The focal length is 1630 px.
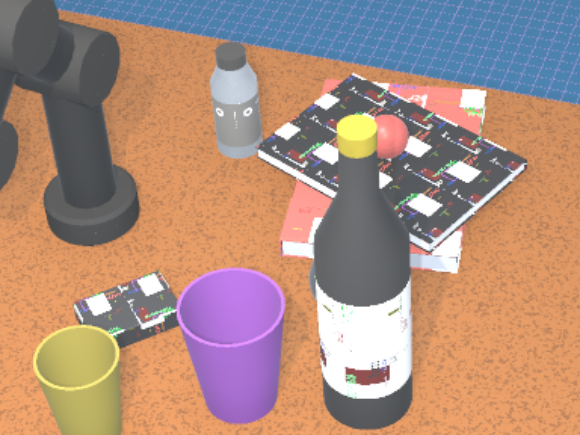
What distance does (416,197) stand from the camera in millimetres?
1533

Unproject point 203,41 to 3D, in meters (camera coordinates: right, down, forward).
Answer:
(-0.096, -0.194, 1.789)

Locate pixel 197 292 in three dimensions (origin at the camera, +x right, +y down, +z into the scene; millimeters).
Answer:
(-78, 63, 1364)

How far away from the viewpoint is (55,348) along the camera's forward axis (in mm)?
1352

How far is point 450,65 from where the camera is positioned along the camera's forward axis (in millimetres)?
2751

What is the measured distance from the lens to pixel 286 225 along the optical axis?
1.53m

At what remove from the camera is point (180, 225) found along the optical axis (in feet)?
5.17

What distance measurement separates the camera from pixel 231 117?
160.5cm

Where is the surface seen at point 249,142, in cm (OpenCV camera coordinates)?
(-4.0, -7.5, 163.1)

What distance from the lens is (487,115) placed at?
5.471 ft

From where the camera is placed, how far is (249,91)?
159.1 centimetres

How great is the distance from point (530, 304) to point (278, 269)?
23.4cm

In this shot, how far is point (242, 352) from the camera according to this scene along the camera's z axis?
131.2cm
